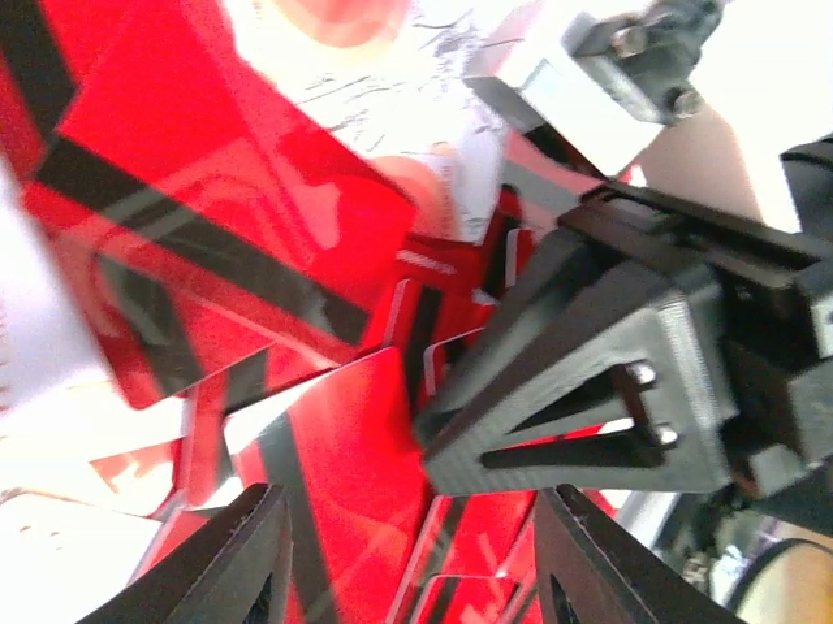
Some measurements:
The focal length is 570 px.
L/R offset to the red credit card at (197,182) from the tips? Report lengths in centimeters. left: 4.9 cm
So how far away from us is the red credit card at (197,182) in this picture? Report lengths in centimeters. 12.7 cm
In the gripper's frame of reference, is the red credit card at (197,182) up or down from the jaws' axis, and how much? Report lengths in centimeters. up: 4.4 cm
